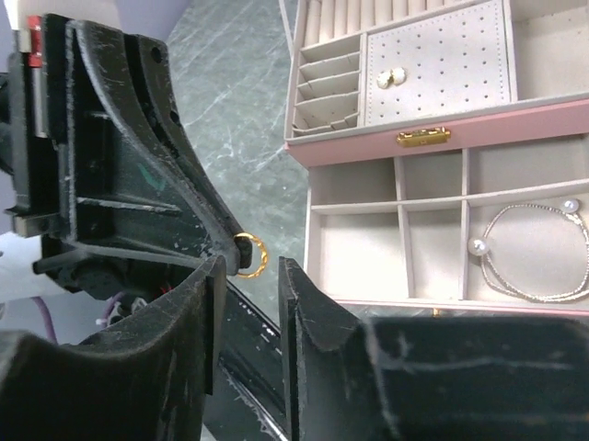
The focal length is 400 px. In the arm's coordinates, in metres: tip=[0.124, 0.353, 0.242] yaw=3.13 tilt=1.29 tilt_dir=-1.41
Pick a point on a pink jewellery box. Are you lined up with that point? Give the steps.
Pink jewellery box: at (453, 227)
Spot straight below the gripper: (400, 327)
Offset right in the picture ≈ 0.052 m
Offset up in the picture ≈ 0.077 m
Picture right, in the arm's axes = (cos(yaw), sin(yaw)) = (cos(3.13), sin(3.13)) = (-1.000, 0.012)
Picture up, in the arm's axes = (-sin(yaw), cos(yaw)) = (-0.012, -1.000)
Move = offset right × picture right + offset up × picture up = 0.052 × (-1.000, 0.012) + 0.077 × (-0.012, -1.000) = (-0.053, -0.076) m
Target = tip + move = (0.124, 0.353) + (-0.053, -0.076) = (0.071, 0.277) m
Length of the move = √((-0.053)² + (-0.076)²) = 0.093 m
Lined up (within 0.02 m)? 0.093 ≥ 0.02, so no
